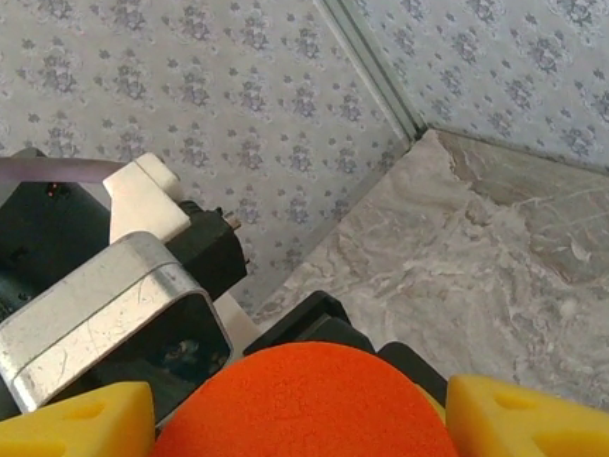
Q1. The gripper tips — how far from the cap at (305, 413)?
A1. 0.5 inches

